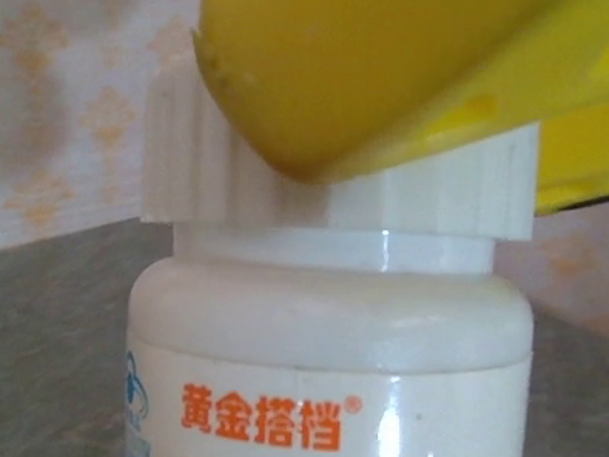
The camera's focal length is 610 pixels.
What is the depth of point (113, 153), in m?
0.554
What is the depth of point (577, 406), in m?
0.439
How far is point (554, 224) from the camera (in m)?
0.625
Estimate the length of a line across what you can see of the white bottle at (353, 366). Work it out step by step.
Physical size ≈ 3.9 cm
Opposite edges: (129, 360), (528, 372)
Size in the image = √((528 − 129)² + (372 − 360)²) = 399 px
